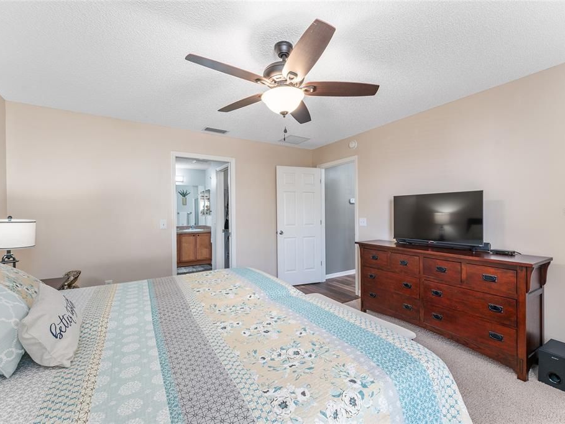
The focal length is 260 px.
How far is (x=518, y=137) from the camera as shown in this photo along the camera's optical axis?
245 centimetres

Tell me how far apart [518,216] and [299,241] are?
117 inches

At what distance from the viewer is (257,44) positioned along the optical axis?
1.88 metres

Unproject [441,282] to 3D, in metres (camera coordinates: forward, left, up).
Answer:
(2.55, -1.54, -0.68)

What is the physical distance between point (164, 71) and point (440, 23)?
2.12 metres

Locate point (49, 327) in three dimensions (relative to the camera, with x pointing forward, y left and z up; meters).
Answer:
(1.07, 0.96, -0.48)

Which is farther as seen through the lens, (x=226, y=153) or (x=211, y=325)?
(x=226, y=153)

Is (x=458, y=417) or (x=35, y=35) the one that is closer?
(x=458, y=417)

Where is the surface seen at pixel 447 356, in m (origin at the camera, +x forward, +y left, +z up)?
(2.35, -1.47, -1.29)

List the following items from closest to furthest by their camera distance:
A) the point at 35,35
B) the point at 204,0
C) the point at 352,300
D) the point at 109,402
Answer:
the point at 109,402 < the point at 204,0 < the point at 35,35 < the point at 352,300

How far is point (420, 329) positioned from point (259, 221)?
2.71 meters

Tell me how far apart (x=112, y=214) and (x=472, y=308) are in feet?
13.4

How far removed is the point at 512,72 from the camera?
2317mm

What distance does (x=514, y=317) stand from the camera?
6.83 ft

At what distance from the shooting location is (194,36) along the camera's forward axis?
181cm

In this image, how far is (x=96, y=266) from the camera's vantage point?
325 centimetres

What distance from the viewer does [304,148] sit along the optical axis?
4965 millimetres

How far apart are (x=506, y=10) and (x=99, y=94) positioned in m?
3.40

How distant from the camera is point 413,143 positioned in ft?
10.9

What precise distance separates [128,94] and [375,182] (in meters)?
3.24

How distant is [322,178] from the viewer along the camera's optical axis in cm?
489

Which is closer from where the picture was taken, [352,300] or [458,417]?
[458,417]

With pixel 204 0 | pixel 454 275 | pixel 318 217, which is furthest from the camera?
pixel 318 217
